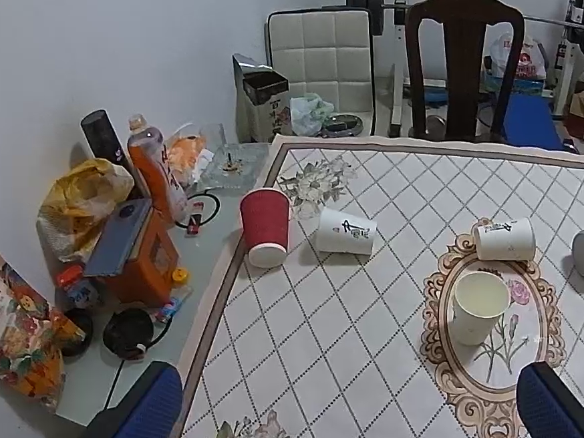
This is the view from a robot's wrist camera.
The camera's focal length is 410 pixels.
Is the x-value of the red cup seen at (265,228) larger than that of the white printed cup seen at (504,238) in the image? no
After an up-down flip of the picture, where would the red cup seen at (265,228) sit relative to the white printed cup seen at (504,238): left or right? left
Suppose the picture is drawn on a screen starting at its bottom row. Which shows up first, the cream paper cup seen at (479,316) or the white printed cup seen at (504,238)? the cream paper cup
